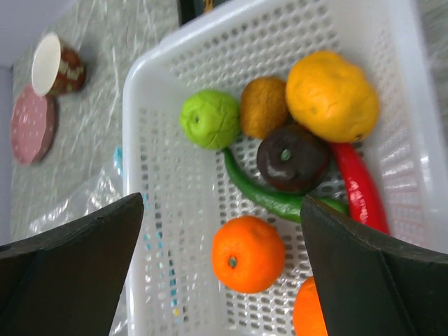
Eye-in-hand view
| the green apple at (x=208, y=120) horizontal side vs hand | left |
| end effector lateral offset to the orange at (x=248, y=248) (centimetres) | 2.2 right |
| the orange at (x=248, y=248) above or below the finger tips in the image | below |
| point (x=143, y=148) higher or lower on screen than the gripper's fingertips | higher |
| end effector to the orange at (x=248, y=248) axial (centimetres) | 2.2 |
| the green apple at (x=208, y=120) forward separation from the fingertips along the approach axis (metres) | 0.133 |
